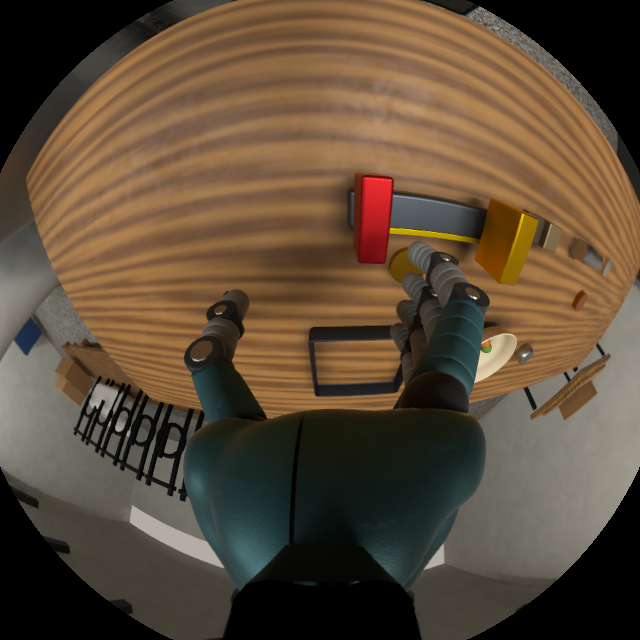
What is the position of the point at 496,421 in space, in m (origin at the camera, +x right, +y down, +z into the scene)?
(3.489, 2.007, 2.822)

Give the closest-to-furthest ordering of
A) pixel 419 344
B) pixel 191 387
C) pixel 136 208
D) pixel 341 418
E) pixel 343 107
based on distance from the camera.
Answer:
pixel 341 418, pixel 419 344, pixel 343 107, pixel 136 208, pixel 191 387

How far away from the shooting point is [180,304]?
335 millimetres

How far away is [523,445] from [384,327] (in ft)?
13.996

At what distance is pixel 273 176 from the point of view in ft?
0.673

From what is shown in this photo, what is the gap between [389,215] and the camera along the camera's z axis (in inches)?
6.72

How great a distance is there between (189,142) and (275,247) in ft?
0.631

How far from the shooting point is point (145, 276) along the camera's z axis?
11.41 inches

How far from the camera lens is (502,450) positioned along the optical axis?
241.7 centimetres

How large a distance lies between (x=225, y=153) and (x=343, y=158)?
0.140 meters

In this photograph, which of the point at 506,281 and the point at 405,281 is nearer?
the point at 405,281

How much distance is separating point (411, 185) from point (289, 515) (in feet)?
0.954

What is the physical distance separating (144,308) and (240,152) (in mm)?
363

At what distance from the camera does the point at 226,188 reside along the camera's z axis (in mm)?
211

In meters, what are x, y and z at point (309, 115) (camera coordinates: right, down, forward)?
(-0.011, -0.223, 0.155)

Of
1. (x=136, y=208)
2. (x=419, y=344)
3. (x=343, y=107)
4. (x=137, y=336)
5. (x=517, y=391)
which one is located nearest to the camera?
(x=419, y=344)

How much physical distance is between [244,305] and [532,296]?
0.552 m

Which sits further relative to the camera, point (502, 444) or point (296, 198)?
point (502, 444)

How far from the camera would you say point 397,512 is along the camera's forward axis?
20mm

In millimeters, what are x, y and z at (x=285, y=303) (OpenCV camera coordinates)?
(-55, -26, 334)

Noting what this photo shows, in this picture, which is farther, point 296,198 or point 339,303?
point 339,303

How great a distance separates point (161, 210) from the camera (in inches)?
8.55

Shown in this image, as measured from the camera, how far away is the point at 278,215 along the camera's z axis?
0.239 m
